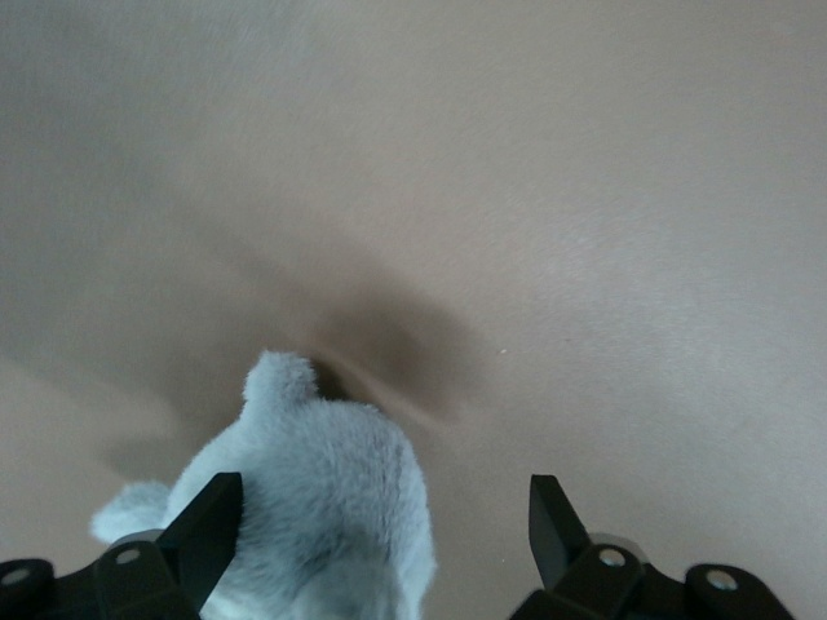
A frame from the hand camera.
How much do the fingers need to go left or right to get in line with the grey plush at pixel (324,518)?
left 0.016 m

